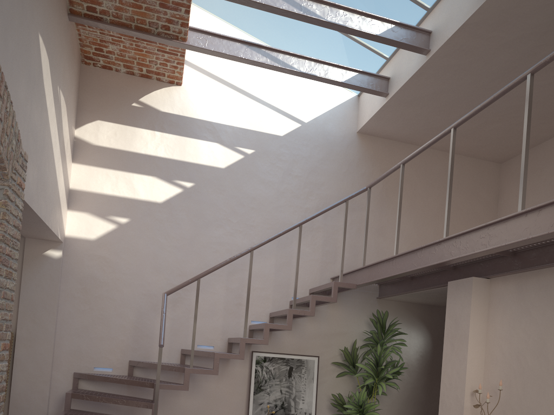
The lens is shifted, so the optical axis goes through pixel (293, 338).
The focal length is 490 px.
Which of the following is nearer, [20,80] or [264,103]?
[20,80]

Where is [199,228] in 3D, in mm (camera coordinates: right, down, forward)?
(-1172, -1370, 6098)

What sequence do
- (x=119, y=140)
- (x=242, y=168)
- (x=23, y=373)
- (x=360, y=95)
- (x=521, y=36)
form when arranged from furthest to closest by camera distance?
(x=360, y=95) → (x=242, y=168) → (x=119, y=140) → (x=23, y=373) → (x=521, y=36)

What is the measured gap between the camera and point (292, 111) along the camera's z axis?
6.44 meters

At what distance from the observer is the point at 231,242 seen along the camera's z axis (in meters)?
6.21

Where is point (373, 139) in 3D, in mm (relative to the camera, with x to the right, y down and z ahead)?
(1102, -2751, 6762)

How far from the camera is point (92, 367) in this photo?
5754 mm

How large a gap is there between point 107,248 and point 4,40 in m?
2.82

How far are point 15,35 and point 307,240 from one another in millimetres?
3845

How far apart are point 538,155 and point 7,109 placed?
6.26m

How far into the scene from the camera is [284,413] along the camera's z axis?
20.4 feet

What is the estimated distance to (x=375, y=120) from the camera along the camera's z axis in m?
6.32

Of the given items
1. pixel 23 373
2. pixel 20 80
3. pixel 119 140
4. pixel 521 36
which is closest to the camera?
pixel 20 80

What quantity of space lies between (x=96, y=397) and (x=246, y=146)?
3.59 metres

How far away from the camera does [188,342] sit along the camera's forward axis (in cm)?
606

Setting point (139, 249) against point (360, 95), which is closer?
point (139, 249)

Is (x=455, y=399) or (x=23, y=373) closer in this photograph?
(x=455, y=399)

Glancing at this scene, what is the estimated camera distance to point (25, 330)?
5.47 meters

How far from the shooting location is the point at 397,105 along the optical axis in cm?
589

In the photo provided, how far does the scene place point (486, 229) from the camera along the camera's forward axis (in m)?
3.54

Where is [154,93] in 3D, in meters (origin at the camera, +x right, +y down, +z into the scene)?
(-1.69, -2.98, 5.96)

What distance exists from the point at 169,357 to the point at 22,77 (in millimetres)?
3263

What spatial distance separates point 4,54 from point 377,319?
4678mm
